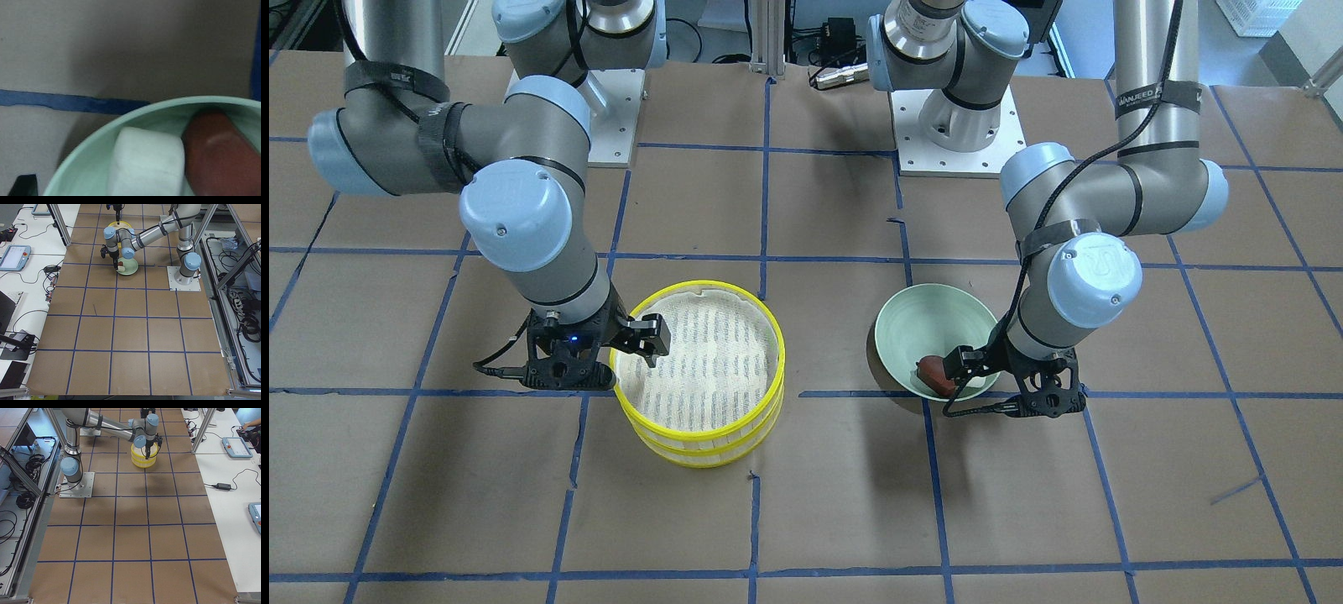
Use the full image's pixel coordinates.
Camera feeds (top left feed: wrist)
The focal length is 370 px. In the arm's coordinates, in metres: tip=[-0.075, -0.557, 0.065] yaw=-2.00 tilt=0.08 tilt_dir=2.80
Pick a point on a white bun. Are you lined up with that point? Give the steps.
White bun: at (145, 181)
Spot straight below the gripper: (144, 159)
Gap right in the picture: about 0.001 m
Gap up in the picture: about -0.011 m
Picture right, in the arm's axes = (cos(yaw), sin(yaw)) = (cos(-2.00), sin(-2.00)) = (-0.416, -0.909)
Picture up, in the arm's axes = (-sin(yaw), cos(yaw)) = (0.909, -0.416)
Move = gap right * picture right + gap up * picture up = 0.001 * (-0.416, -0.909) + (-0.011) * (0.909, -0.416) = (-0.010, 0.004) m
New position = tip + move = (-0.075, -0.557) + (-0.010, 0.004) = (-0.085, -0.553) m
Distance to move = sqrt((-0.010)^2 + 0.004^2) = 0.011 m
Lined up (within 0.02 m)? 0.011 < 0.02, so yes
